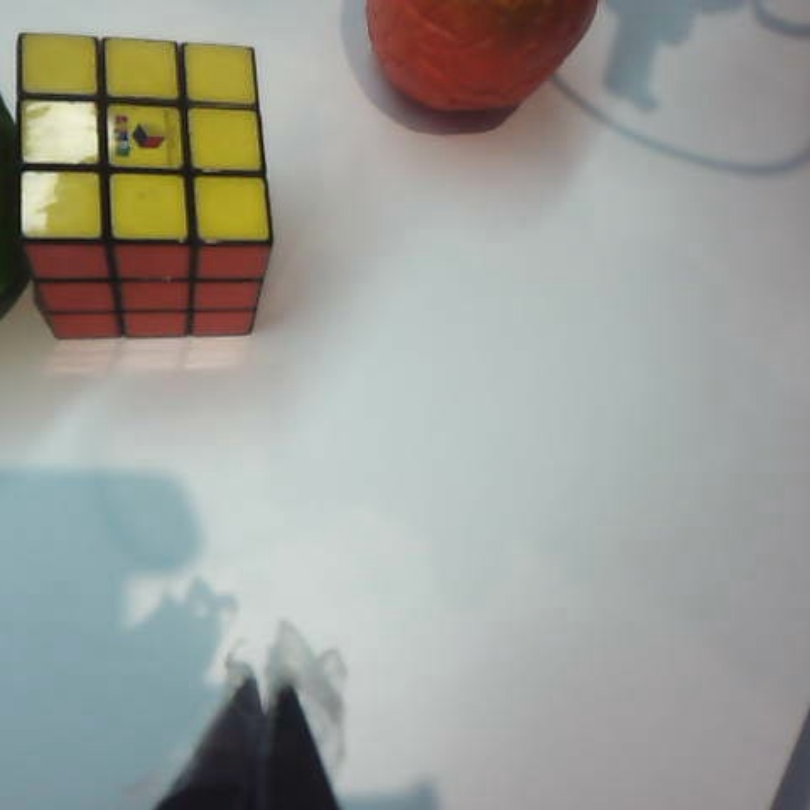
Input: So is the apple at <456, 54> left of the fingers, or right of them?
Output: Right.
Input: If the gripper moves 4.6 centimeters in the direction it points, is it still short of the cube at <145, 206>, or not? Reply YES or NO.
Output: YES.
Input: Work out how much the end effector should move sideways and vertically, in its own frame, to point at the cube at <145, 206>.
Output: Left 3.6 centimeters, up 3.4 centimeters.
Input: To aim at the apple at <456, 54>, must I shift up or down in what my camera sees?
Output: Up.
